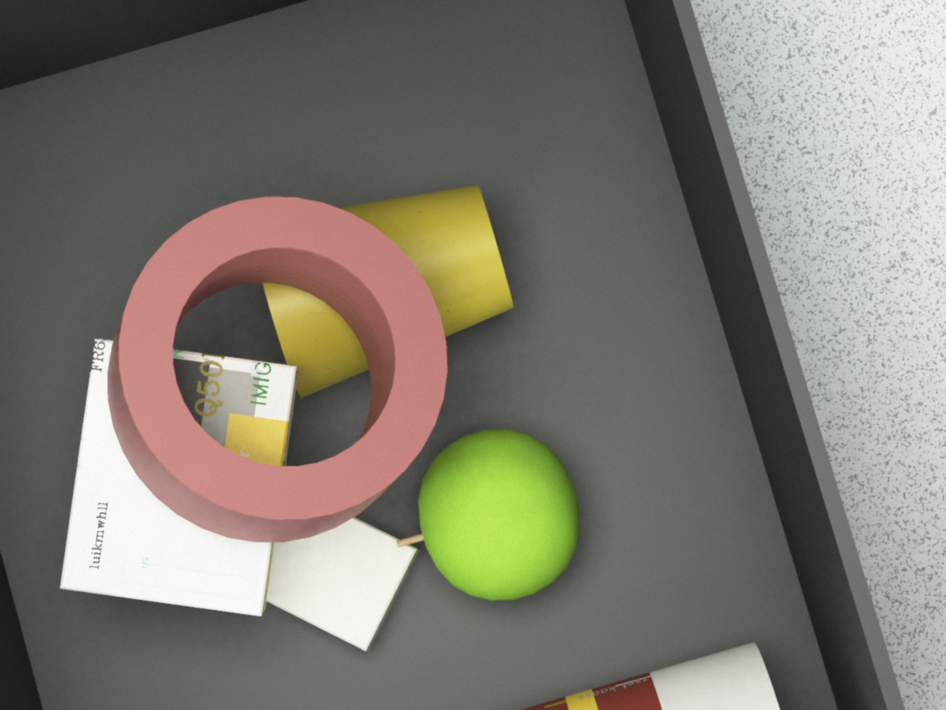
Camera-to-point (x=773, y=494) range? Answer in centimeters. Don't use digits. One hundred six centimetres
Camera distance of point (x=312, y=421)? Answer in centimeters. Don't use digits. One hundred seven centimetres
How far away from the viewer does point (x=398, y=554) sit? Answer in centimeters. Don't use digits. One hundred four centimetres
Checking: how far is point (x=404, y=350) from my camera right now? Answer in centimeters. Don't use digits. Ninety-five centimetres
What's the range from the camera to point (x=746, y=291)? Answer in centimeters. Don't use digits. Ninety-five centimetres
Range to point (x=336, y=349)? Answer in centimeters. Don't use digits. One hundred two centimetres
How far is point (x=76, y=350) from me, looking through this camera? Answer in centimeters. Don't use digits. One hundred seven centimetres
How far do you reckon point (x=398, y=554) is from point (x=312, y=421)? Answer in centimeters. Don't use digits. Seven centimetres
